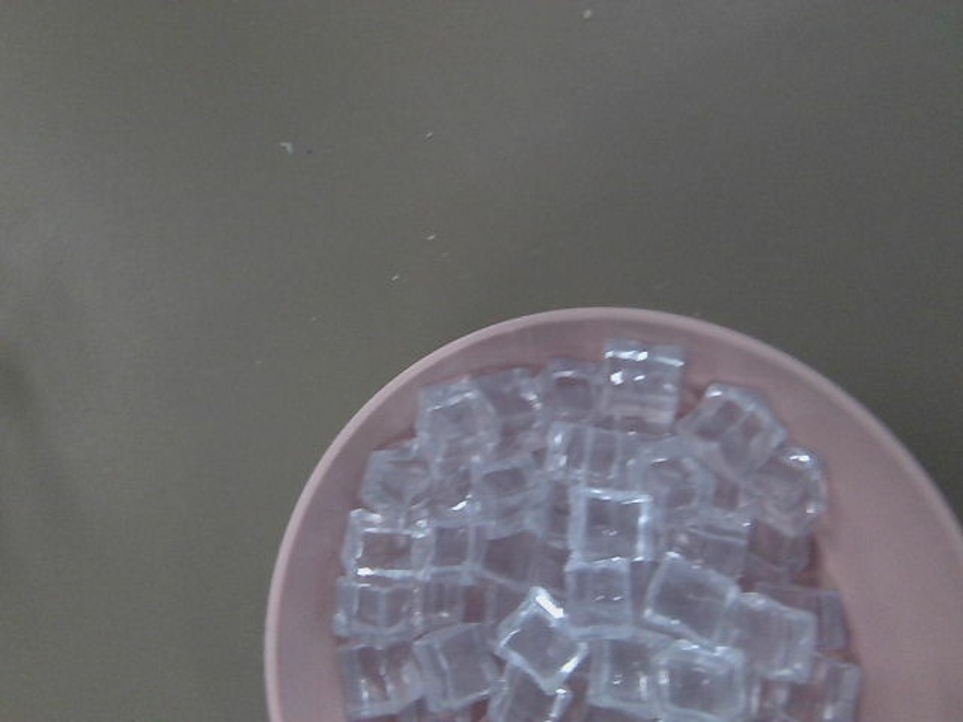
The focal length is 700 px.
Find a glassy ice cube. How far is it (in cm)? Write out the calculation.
Position in the image: (536, 643)
Edges: (512, 614), (573, 668)
Size in pixels = sqrt((573 - 512)**2 + (668 - 614)**2) = 81 px
True size ~ 2.6 cm
Depth = focal length * true size / size in pixels = 700 * 2.6 / 81 = 22.5 cm
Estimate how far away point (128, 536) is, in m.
0.32
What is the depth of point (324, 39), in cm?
34.1
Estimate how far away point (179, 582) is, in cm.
31.4
